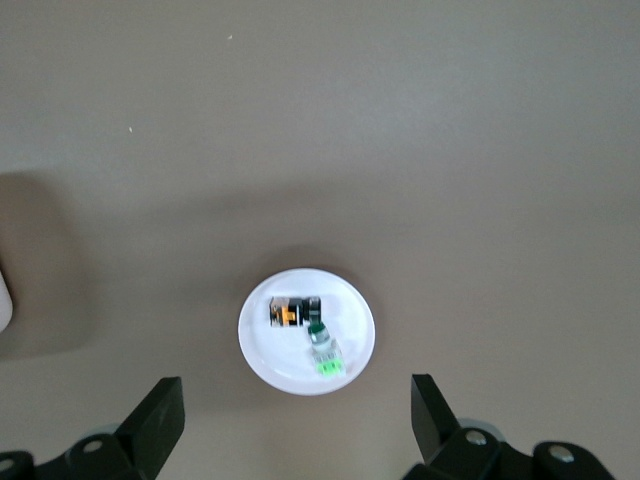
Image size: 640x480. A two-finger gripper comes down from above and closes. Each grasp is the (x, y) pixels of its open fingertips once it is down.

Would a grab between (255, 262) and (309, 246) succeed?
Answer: No

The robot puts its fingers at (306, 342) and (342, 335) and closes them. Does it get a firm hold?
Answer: Yes

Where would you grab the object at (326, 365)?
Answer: [[298, 339], [340, 324]]

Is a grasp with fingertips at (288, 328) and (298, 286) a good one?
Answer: Yes

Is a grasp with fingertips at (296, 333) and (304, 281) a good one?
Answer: Yes

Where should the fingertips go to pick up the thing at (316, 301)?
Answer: [[288, 329], [306, 285]]

